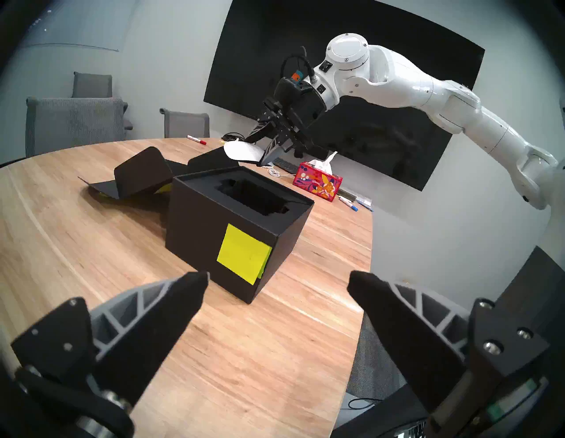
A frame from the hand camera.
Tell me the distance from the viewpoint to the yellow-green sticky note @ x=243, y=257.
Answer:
35.4 cm
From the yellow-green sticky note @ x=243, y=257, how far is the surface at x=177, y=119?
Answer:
118.5 cm
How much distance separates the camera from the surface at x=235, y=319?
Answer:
34.0 cm
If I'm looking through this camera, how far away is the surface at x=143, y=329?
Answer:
6.5 cm
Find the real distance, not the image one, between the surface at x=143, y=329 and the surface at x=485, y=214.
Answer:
184.0 cm
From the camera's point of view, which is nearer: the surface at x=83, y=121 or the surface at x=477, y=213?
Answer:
The surface at x=83, y=121
